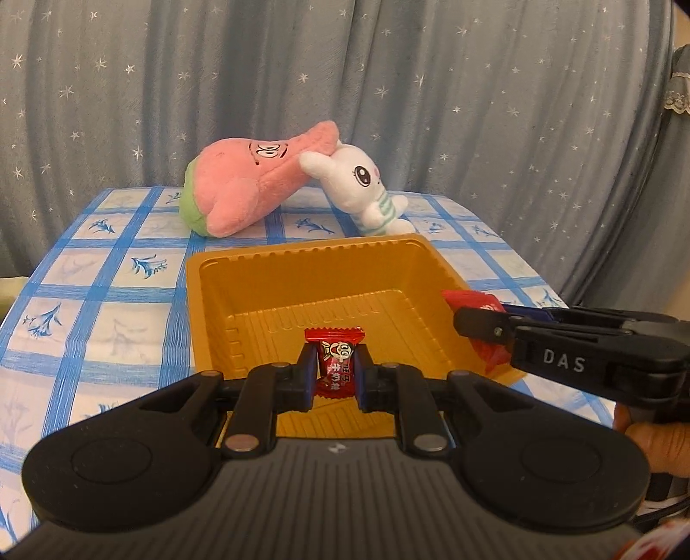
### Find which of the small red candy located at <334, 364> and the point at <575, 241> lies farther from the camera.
I think the point at <575, 241>.

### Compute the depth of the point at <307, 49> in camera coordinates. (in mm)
467 mm from the camera.

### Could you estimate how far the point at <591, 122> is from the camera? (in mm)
I'd say 725 mm.

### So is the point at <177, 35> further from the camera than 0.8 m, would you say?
no

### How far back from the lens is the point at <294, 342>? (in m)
Looks like 0.311 m.

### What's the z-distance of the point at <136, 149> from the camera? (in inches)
Around 20.6 in.

